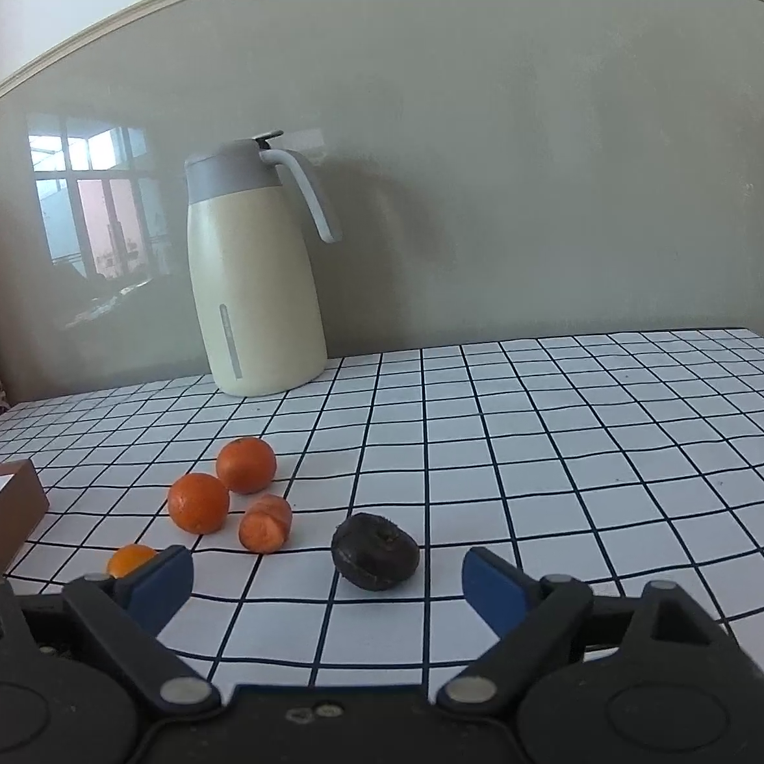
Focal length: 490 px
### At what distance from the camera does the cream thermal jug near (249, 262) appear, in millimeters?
Roughly 459 millimeters.

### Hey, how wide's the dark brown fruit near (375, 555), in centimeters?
Roughly 4.2 centimeters.

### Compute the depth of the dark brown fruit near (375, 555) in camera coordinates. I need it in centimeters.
Roughly 22.2 centimeters.

